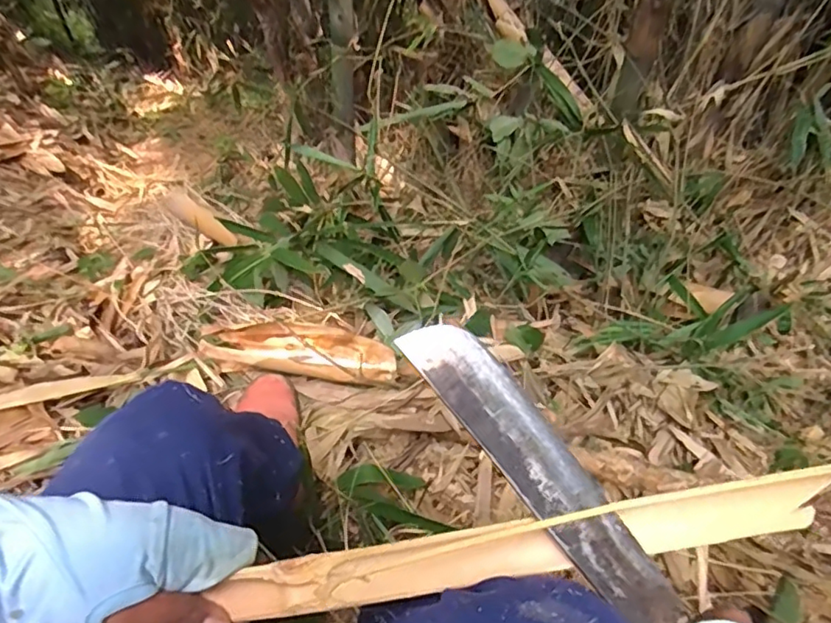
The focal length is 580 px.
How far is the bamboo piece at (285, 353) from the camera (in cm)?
106.6
